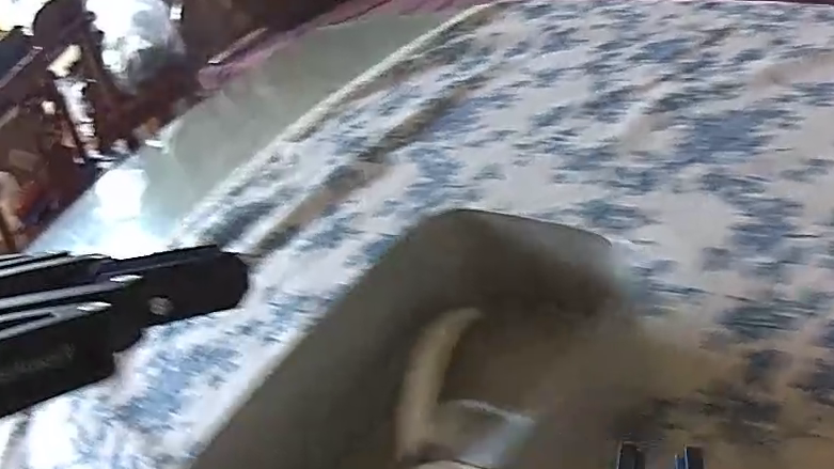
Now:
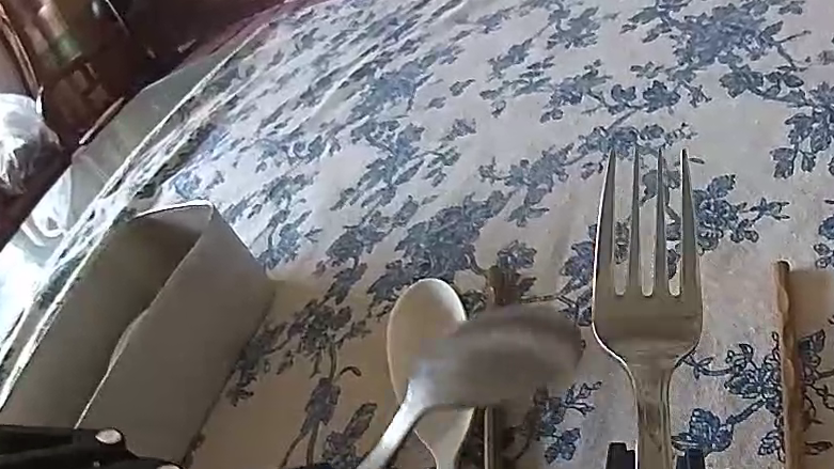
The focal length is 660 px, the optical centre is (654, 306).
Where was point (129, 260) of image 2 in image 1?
[430, 256]
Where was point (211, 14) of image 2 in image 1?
out of view
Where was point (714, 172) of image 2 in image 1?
out of view
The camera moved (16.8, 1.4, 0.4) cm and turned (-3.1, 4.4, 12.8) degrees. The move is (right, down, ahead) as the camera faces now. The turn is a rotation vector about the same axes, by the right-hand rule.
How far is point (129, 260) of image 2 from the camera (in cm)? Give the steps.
Match in image 1: (430, 256)
Lens distortion: too large to triangulate
Depth ~ 29.0 cm
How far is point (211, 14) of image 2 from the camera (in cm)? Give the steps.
Match in image 1: out of view, so can't triangulate
Depth ~ 149.6 cm
